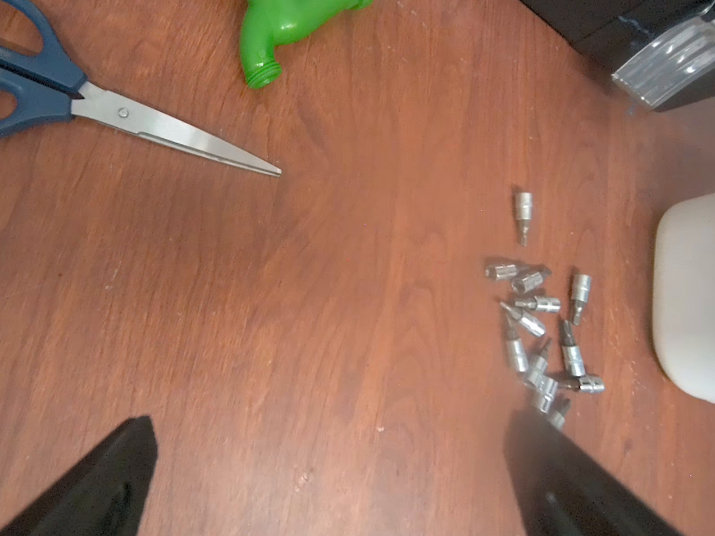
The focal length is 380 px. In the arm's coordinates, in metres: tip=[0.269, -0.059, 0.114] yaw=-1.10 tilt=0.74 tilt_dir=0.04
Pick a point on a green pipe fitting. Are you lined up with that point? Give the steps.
Green pipe fitting: at (292, 9)
Going straight down, the gripper lands at: (262, 360)
Gap right in the image ~ 0.006 m
Gap up in the image ~ 0.168 m
Image right, in the arm's axes = (cos(yaw), sin(yaw)) = (cos(-1.10), sin(-1.10)) = (0.454, -0.891)
Image up, in the arm's axes = (-sin(yaw), cos(yaw)) = (0.891, 0.454)
Move = gap right * image right + gap up * image up = 0.006 * (0.454, -0.891) + 0.168 * (0.891, 0.454) = (0.152, 0.071) m
Goal = tip + move = (0.269, -0.059) + (0.152, 0.071) = (0.421, 0.012) m
Distance to move = sqrt(0.152**2 + 0.071**2) = 0.168 m
Lined up (within 0.02 m)? 0.168 >= 0.02, so no
